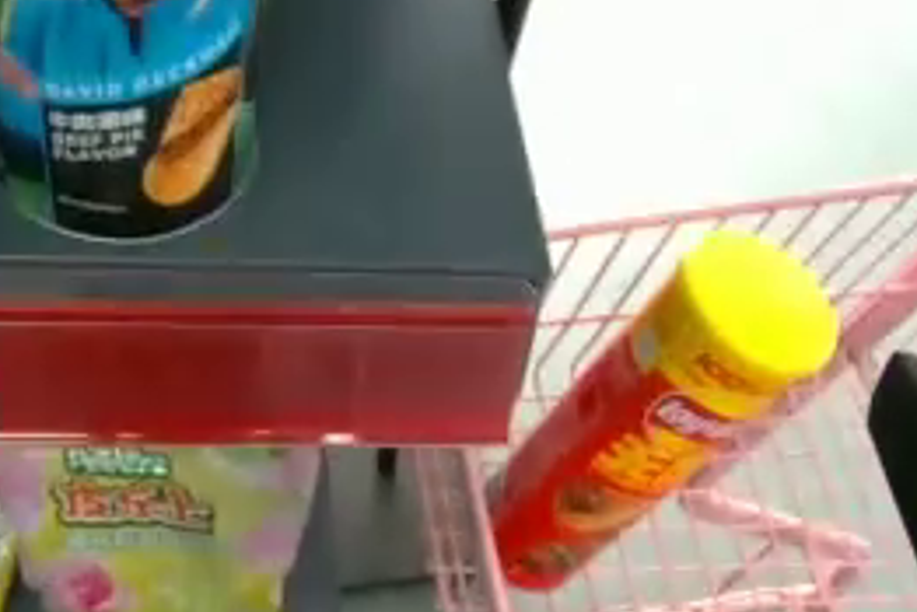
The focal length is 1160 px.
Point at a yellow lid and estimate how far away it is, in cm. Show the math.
Position in the image: (754, 295)
Edges: (715, 231), (804, 378)
Apparent span = sqrt((804 - 715)^2 + (378 - 231)^2) = 172 px
Actual span: about 6.9 cm
Distance = focal length * actual span / apparent span = 1160 * 6.9 / 172 = 46.5 cm
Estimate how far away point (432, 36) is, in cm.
32.2
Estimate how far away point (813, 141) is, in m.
1.75
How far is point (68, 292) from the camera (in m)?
0.27
